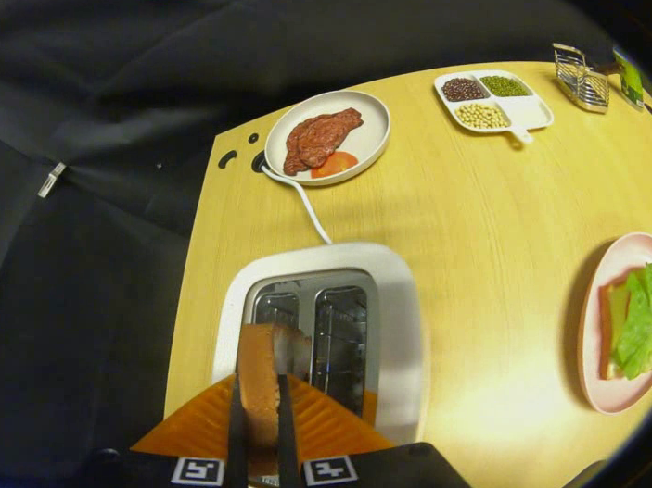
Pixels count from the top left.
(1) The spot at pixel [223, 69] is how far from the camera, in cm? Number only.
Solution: 46.5
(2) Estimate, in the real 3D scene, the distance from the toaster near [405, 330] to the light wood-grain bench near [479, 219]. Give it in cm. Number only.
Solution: 23.9
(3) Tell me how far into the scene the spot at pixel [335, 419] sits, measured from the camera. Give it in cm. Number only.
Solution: 9.6
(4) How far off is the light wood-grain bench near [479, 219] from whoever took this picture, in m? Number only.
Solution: 0.317
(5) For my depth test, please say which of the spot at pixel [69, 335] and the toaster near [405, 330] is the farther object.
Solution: spot at pixel [69, 335]
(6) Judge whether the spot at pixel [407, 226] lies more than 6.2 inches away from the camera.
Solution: yes
